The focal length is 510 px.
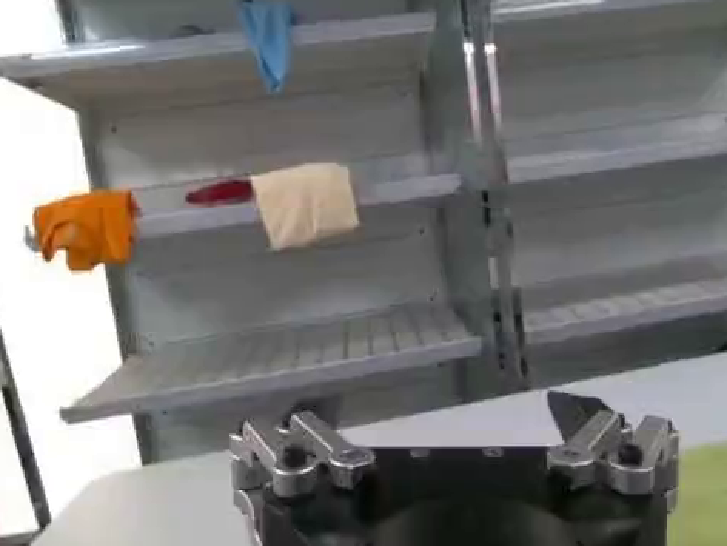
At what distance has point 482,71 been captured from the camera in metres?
0.931

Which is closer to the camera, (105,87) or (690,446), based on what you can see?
(690,446)

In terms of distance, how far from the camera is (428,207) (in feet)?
4.727

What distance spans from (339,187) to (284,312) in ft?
1.730

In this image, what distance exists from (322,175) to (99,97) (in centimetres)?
64.2

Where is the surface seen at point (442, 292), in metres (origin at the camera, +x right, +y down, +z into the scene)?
(0.235, 0.056, 1.477)

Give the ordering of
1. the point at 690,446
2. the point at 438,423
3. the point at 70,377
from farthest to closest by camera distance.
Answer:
the point at 70,377 → the point at 438,423 → the point at 690,446

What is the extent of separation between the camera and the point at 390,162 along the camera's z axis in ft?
4.714

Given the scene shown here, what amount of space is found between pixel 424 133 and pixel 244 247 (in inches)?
23.53

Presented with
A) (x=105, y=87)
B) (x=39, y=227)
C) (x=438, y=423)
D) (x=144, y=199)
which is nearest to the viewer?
(x=438, y=423)

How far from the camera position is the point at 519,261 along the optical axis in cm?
147.6

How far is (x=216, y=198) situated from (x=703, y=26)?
1358 mm

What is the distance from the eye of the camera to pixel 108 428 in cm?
165.1

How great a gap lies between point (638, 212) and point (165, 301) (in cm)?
139.3

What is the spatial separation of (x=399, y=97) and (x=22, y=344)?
53.21 inches

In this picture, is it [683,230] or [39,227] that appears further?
[683,230]

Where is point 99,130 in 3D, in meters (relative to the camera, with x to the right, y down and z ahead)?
(-0.698, -0.380, 1.428)

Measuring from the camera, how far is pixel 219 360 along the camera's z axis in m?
1.262

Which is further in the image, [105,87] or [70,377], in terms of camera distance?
[70,377]

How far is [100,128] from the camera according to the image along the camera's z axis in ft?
4.685

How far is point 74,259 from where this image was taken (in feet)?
3.515

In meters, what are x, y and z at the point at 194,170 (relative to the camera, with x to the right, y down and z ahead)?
(-0.457, -0.281, 1.447)

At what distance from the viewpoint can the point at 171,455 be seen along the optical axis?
1484 millimetres
